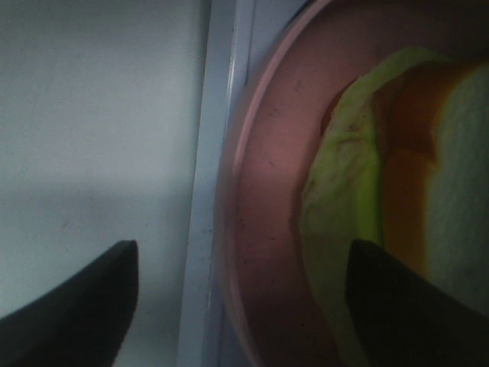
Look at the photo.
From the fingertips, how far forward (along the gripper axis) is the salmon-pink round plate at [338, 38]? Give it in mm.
60
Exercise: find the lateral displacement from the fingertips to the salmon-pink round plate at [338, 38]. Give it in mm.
right 39
